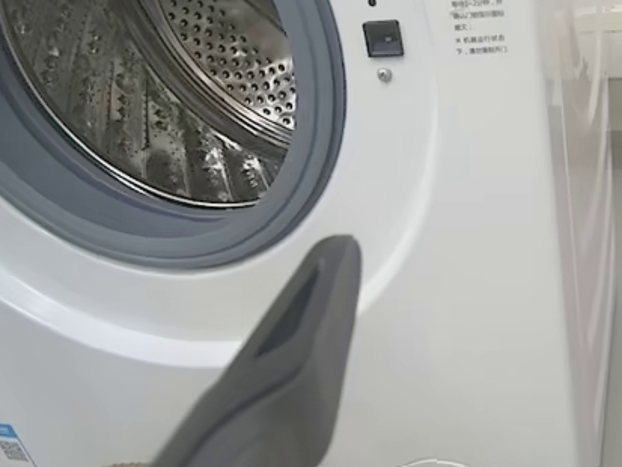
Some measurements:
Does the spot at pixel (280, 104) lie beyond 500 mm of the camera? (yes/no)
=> yes
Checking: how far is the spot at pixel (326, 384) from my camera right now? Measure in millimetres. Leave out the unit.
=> 93
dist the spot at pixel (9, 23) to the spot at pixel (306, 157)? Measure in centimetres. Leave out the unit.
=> 32.1
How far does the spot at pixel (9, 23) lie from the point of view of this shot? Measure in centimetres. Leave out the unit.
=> 67.3
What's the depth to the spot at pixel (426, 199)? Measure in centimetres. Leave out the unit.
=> 46.6
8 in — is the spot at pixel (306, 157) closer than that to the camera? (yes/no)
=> no
